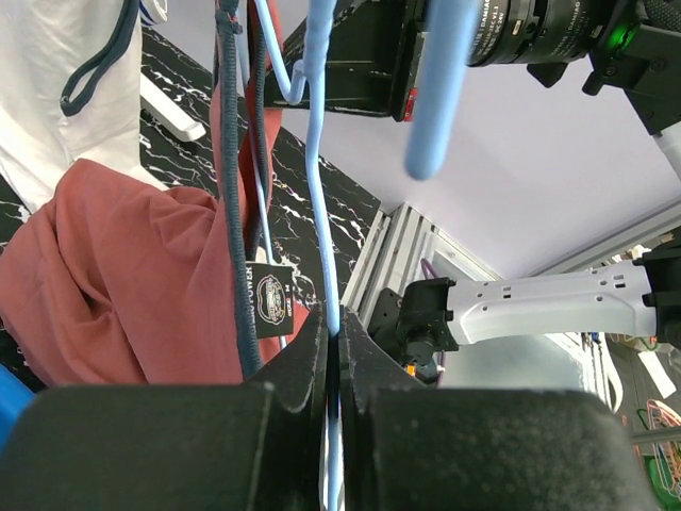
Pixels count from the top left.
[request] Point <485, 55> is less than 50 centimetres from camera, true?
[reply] yes
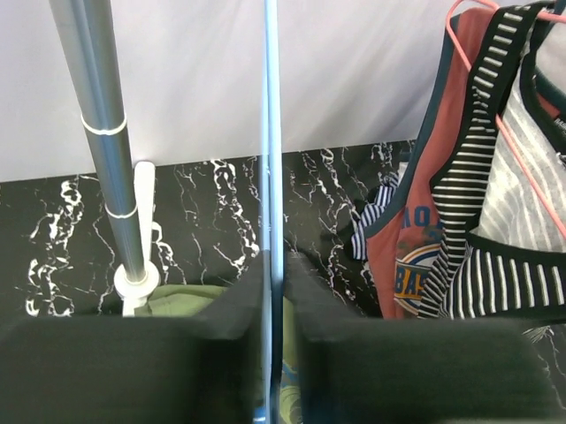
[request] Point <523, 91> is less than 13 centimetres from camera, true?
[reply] no
